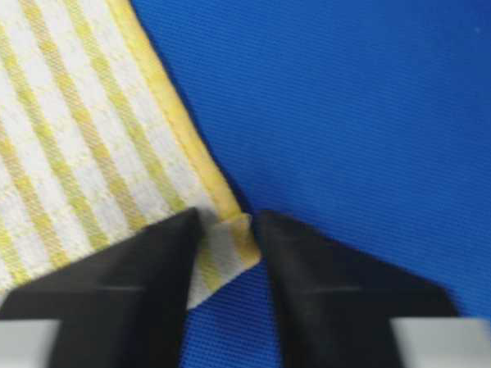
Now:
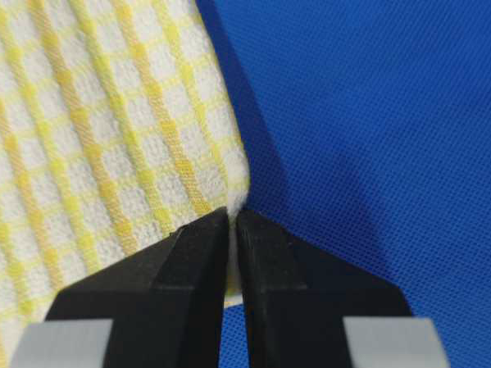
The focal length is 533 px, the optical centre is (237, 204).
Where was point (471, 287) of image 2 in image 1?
out of view
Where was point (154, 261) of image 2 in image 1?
on the gripper
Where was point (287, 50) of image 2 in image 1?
out of view
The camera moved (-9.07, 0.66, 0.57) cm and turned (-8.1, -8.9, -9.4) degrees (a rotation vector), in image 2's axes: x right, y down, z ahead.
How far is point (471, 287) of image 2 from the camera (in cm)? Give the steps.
Match in image 1: out of view, so can't triangulate
Estimated depth ≈ 17.0 cm
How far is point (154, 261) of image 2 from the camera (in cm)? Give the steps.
Match in image 1: it moves with the camera, so can't triangulate
Estimated depth ≈ 10.3 cm
